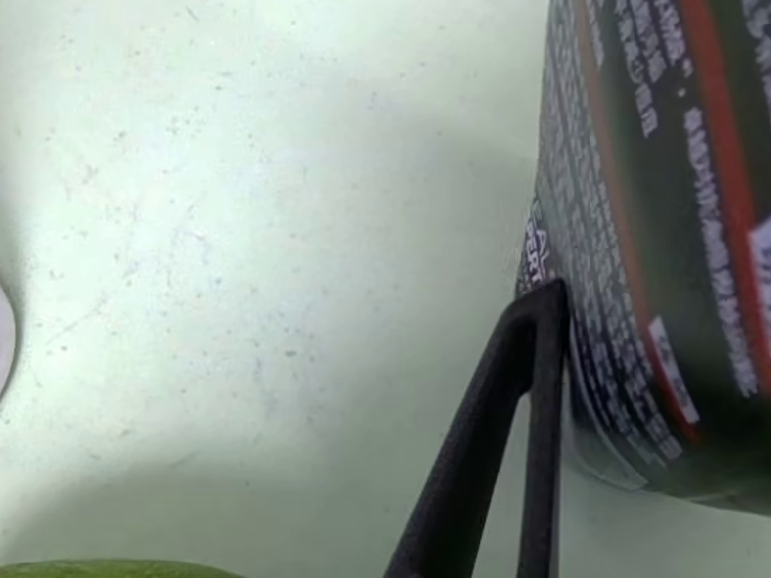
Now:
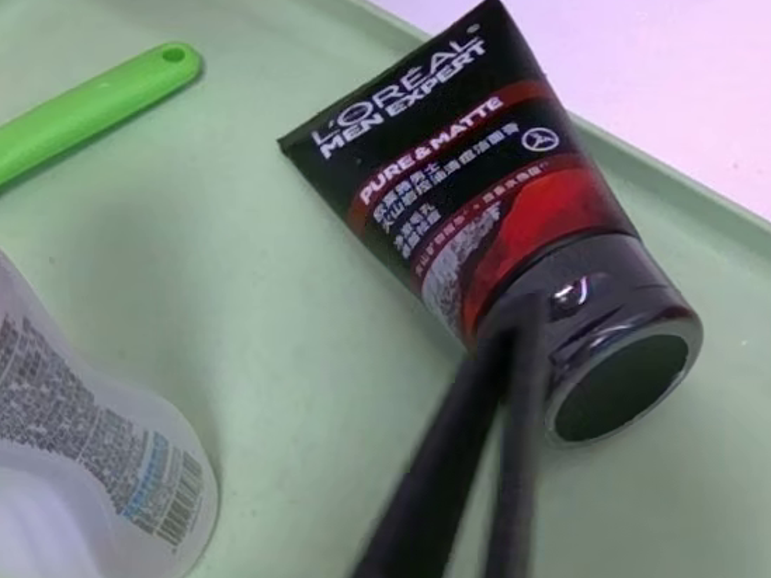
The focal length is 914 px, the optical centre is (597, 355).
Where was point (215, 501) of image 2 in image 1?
[9, 336]
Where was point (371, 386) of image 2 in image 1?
[216, 179]
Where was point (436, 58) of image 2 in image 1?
out of view
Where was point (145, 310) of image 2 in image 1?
out of view
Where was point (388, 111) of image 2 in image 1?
out of view
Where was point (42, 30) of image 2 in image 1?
out of view
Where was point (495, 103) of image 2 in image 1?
out of view
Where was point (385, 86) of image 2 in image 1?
out of view
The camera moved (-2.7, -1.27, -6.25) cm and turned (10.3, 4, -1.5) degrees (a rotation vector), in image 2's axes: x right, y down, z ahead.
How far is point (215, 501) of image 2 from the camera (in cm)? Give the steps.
Same point in image 1: (9, 336)
Lens distortion: small
With the camera's turn undone = (9, 336) rotated by (-10.3, -4, 1.5) degrees = (-95, 487)
Parallax in x = -95 - 215 = -310 px
Pixels from centre = -95 - 597 = -692 px
Depth = (focal length * move right - pixels from centre * move ahead) / parallax = (914 * (-2.7) - (-692) * (-6.25)) / (-310) = (-2467.8 - 4325) / (-310) = -6792.8 / (-310) = 21.9 cm
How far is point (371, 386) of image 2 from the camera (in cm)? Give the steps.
Same point in image 1: (216, 179)
Lens distortion: small
With the camera's turn undone = (216, 179) rotated by (-10.3, -4, 1.5) degrees = (150, 332)
Parallax in x = 150 - 371 = -221 px
Pixels from centre = 150 - 597 = -447 px
Depth = (focal length * move right - pixels from centre * move ahead) / parallax = (914 * (-2.7) - (-447) * (-6.25)) / (-221) = (-2467.8 - 2793.75) / (-221) = -5261.55 / (-221) = 23.8 cm
